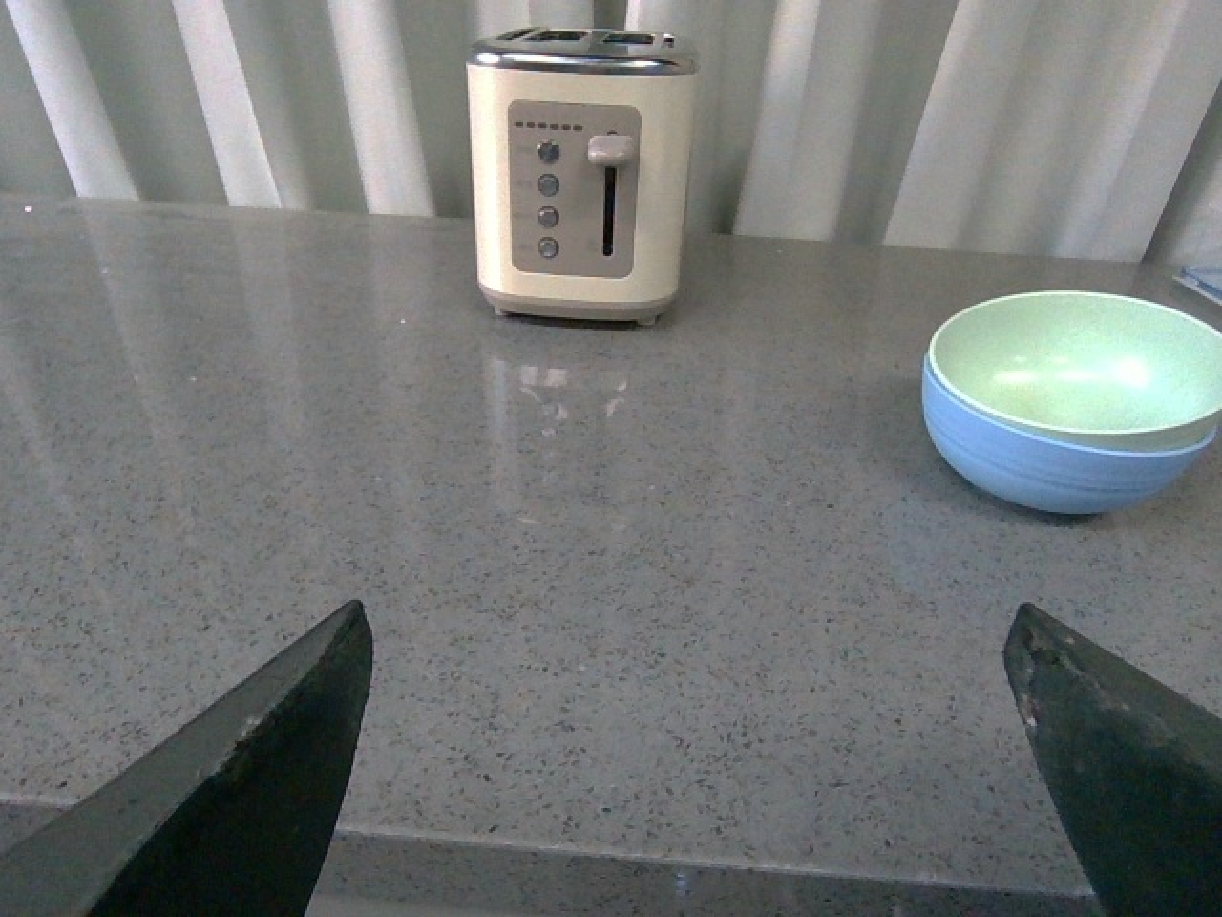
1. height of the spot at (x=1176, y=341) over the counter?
0.073 m
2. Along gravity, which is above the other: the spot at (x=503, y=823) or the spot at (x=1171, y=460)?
The spot at (x=1171, y=460)
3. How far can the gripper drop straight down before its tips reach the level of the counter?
0.146 m
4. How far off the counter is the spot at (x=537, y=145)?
0.130 m
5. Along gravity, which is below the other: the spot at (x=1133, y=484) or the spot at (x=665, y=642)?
The spot at (x=665, y=642)
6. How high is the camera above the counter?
0.219 m
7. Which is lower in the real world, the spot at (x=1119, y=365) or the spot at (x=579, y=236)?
The spot at (x=1119, y=365)
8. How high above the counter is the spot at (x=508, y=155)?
0.123 m
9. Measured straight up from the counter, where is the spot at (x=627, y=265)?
0.055 m
